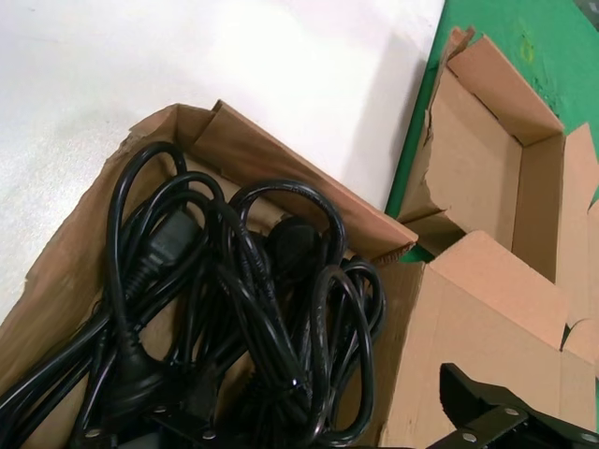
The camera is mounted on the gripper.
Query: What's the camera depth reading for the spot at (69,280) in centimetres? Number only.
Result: 18
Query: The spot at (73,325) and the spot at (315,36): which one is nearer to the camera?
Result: spot at (73,325)
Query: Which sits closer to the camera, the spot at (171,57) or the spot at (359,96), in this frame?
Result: spot at (171,57)
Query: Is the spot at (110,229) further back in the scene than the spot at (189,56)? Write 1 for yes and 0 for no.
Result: 0
